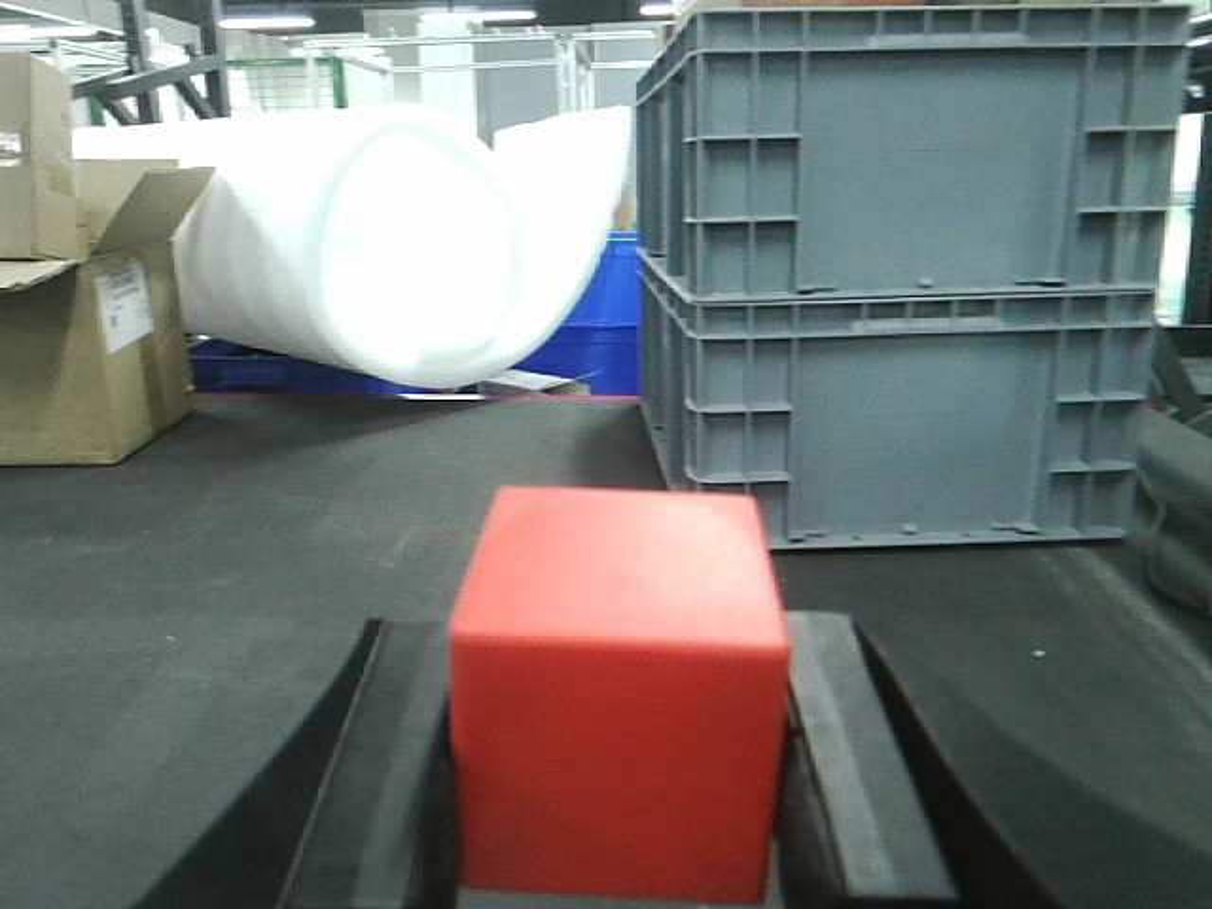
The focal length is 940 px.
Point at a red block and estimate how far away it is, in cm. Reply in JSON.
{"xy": [620, 644], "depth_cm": 8.8}
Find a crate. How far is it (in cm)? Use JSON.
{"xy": [966, 417], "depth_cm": 84.3}
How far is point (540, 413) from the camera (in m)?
1.371
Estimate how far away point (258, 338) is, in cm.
135.4
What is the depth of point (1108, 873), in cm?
6.9
